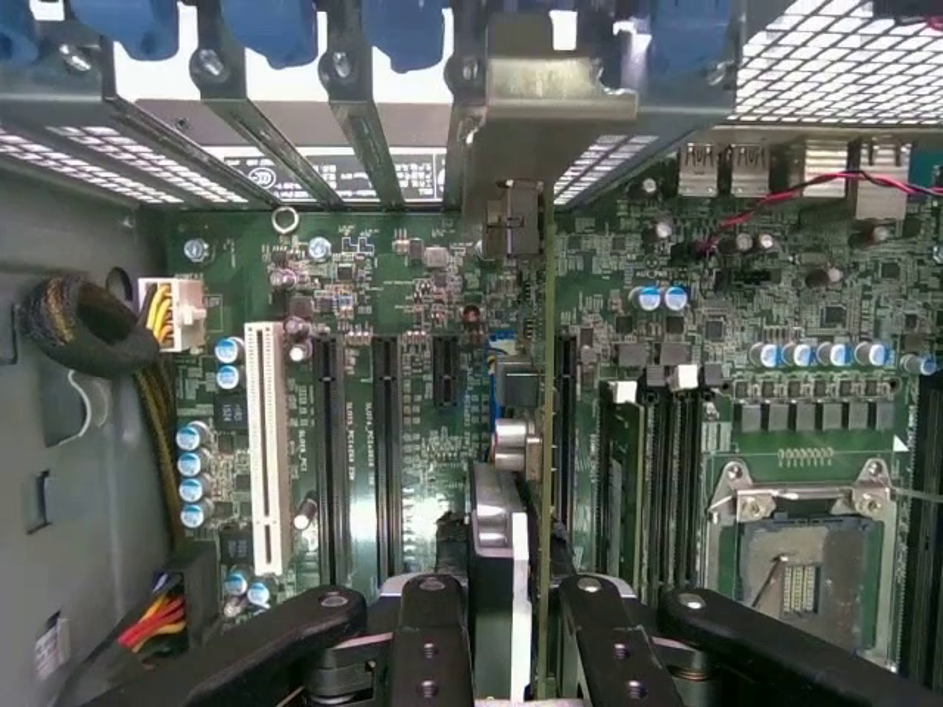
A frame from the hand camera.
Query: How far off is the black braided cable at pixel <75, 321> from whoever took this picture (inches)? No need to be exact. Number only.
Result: 5
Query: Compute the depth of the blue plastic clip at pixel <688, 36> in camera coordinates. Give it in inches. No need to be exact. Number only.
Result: 3
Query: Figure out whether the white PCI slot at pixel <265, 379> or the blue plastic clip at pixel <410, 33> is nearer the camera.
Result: blue plastic clip
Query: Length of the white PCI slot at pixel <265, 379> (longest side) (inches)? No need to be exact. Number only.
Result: 3
